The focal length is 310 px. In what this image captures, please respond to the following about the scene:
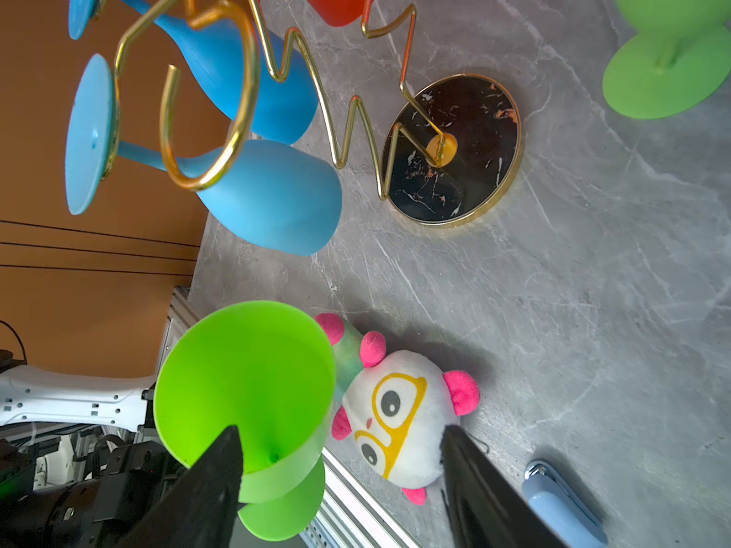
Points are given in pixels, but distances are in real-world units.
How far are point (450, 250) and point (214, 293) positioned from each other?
0.493 metres

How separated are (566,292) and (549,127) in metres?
0.147

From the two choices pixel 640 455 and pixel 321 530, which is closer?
pixel 640 455

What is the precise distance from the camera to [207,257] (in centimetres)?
64.1

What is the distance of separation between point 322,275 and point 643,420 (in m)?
0.360

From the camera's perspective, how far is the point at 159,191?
61.7 cm

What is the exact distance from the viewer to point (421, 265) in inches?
14.62

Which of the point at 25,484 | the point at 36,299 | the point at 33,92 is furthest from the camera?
the point at 36,299

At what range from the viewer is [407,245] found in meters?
0.383

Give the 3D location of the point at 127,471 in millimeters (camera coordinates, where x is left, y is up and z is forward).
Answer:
(181, -140, 223)

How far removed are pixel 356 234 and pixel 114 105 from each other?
0.315 metres

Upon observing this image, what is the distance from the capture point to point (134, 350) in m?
0.701

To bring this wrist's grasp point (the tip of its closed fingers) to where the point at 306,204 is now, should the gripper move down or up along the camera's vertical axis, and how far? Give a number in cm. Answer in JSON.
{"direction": "up", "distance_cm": 9.8}

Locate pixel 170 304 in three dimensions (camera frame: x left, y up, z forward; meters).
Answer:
(0.484, -0.071, 0.725)

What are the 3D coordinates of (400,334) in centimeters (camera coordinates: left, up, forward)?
(-4.1, -6.8, 38.2)

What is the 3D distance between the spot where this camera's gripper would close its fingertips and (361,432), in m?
0.244

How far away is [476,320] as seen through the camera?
0.335 m

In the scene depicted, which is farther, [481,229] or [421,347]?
[421,347]

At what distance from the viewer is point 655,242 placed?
26.4cm

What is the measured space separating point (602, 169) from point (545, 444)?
235 mm

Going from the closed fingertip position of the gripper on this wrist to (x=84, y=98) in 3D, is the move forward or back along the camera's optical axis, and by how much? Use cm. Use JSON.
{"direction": "forward", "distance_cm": 5.5}

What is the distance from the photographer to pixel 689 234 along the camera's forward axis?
0.255 m

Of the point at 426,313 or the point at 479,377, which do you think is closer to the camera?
the point at 479,377

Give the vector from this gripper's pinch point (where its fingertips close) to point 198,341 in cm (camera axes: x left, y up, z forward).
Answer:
(8.4, 1.3, 6.9)

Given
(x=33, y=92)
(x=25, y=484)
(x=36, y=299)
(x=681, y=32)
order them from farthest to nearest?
(x=36, y=299)
(x=33, y=92)
(x=25, y=484)
(x=681, y=32)

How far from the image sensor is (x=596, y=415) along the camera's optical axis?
279mm

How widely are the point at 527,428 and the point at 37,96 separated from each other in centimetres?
79.0
